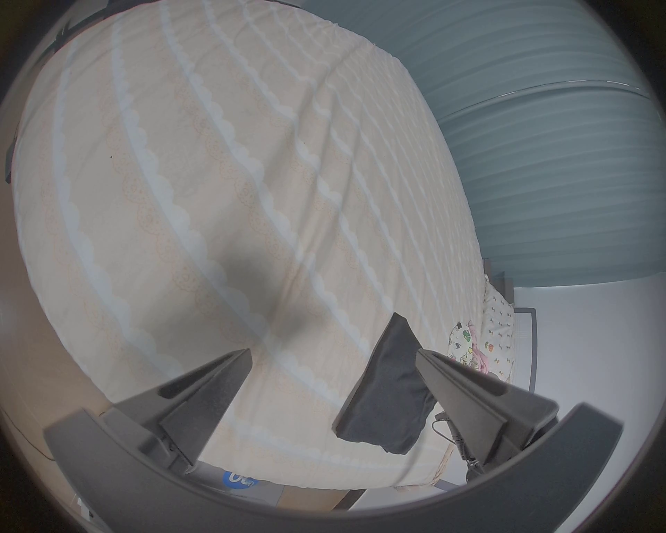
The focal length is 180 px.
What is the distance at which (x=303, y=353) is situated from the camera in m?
0.171

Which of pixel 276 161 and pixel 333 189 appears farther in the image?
pixel 333 189

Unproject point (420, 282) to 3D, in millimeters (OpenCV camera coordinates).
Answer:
(182, 32, 349)

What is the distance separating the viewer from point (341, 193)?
21.9 cm

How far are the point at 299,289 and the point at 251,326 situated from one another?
0.057m

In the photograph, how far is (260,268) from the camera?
15.0cm

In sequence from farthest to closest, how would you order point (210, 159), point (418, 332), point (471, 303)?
point (471, 303) > point (418, 332) > point (210, 159)

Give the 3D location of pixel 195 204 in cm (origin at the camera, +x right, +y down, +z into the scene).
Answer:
(-10.6, -4.8, 11.5)

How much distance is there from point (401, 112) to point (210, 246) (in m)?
0.609

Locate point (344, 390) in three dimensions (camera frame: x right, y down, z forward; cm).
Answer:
(1.5, 15.7, 20.1)

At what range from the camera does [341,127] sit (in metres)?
0.229

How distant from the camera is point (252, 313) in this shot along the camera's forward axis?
0.143 meters

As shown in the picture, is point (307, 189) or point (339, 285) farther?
point (339, 285)

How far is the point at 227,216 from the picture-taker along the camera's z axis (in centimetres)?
13.2

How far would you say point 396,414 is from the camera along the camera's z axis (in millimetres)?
249

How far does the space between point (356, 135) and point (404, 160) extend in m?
0.172

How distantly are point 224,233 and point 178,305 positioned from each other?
0.216ft

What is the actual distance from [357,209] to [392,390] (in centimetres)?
28.0

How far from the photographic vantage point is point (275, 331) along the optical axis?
154 mm

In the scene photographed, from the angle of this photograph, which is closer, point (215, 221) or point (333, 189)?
point (215, 221)

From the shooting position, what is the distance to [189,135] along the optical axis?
10.7cm

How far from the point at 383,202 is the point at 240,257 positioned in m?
0.234

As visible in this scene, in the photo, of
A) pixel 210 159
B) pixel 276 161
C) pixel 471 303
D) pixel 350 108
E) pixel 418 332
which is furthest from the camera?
pixel 471 303
